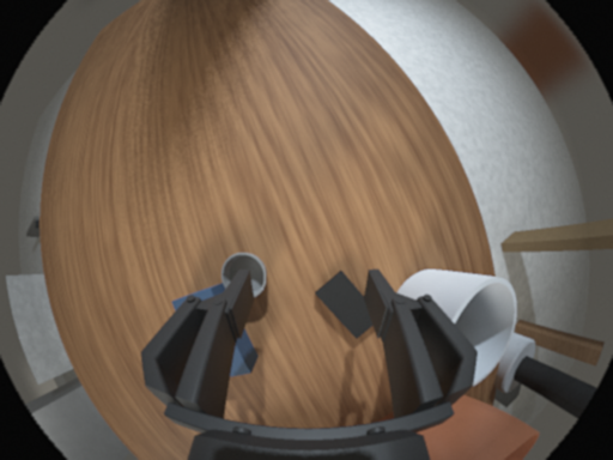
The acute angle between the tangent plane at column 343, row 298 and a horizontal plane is 0 degrees.
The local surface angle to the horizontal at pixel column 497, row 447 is 89 degrees.
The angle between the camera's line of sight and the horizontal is 85 degrees.
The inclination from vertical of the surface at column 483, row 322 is 0 degrees.
